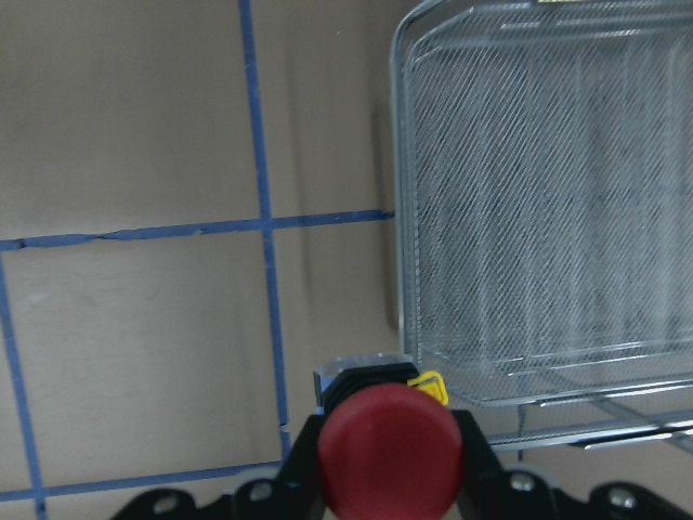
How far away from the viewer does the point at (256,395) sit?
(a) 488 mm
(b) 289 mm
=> a
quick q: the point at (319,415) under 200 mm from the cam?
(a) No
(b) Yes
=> b
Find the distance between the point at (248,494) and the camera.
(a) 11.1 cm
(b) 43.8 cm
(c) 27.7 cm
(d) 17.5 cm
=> a
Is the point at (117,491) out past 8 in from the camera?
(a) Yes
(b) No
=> a
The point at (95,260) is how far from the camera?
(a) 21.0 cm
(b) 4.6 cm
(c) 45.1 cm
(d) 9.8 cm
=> c
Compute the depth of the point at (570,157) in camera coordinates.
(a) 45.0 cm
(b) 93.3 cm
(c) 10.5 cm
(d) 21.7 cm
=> a
